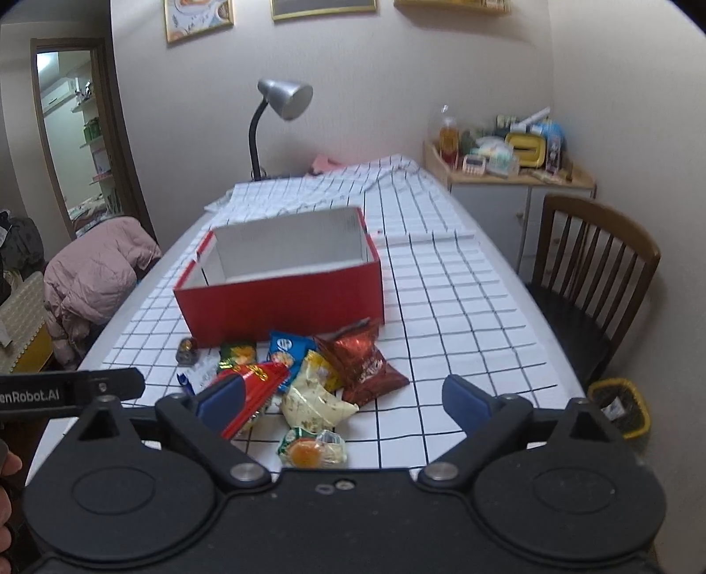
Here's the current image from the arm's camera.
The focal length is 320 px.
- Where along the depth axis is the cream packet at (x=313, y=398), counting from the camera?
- Its depth is about 32.3 centimetres.
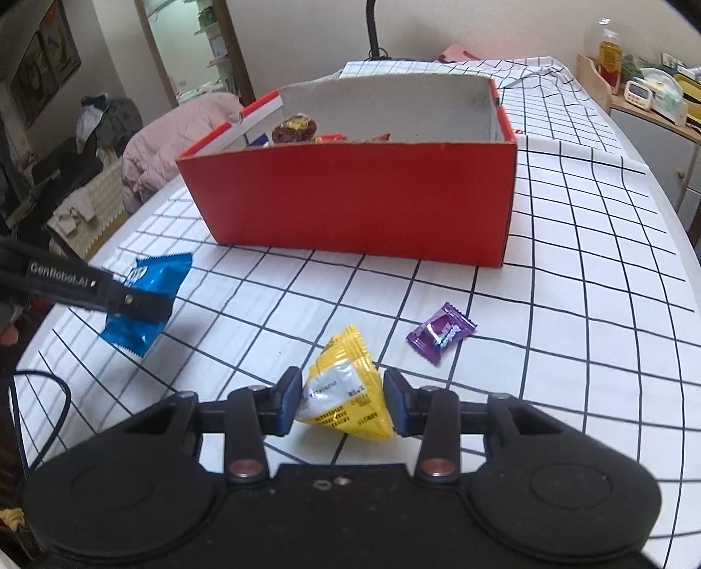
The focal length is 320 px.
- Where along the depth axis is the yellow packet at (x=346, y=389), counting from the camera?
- Its depth is about 13.1 centimetres.
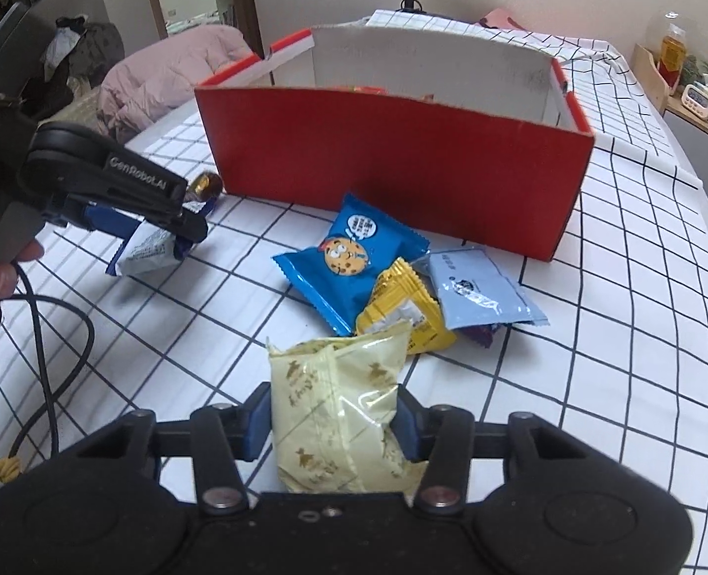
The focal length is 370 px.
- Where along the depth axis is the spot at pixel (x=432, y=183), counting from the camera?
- Its depth is about 23.3 centimetres.
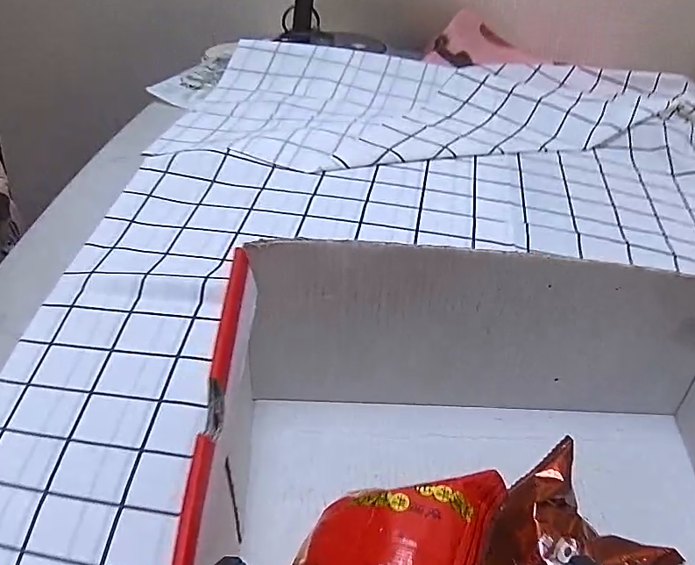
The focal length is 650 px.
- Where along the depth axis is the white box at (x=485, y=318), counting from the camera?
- Its depth is about 34.7 centimetres.
